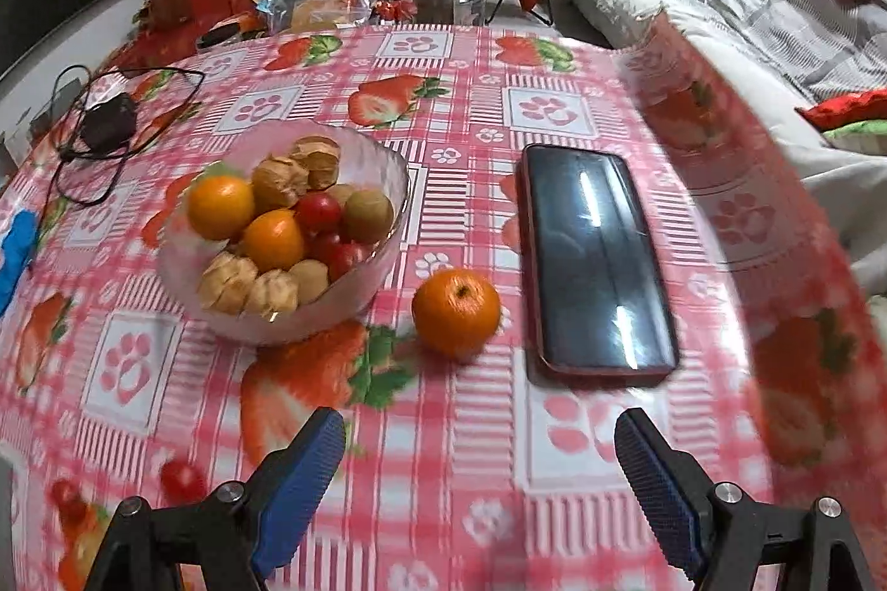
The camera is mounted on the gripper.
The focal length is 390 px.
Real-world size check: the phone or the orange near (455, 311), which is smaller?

The orange

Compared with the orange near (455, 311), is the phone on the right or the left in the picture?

Right

